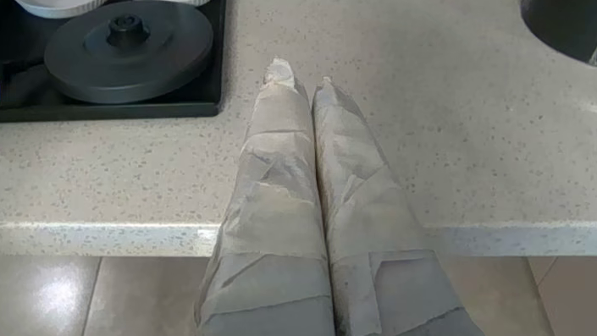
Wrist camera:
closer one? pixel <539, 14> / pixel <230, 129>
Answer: From the camera's viewpoint, the closer of pixel <539, 14> and pixel <230, 129> is pixel <230, 129>.
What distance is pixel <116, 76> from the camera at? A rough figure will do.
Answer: Pixel <116, 76> lies at roughly 38 cm from the camera.
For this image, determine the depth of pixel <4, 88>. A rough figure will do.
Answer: Pixel <4, 88> lies at roughly 40 cm from the camera.
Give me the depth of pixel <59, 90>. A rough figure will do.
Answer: The range from the camera to pixel <59, 90> is 39 cm.
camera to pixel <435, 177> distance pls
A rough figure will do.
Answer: Along the camera's viewing axis, pixel <435, 177> is 37 cm out.
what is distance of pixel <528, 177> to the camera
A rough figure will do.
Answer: The estimated depth of pixel <528, 177> from the camera is 38 cm.
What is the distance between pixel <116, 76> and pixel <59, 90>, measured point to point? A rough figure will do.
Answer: The distance separating pixel <116, 76> and pixel <59, 90> is roughly 5 cm.
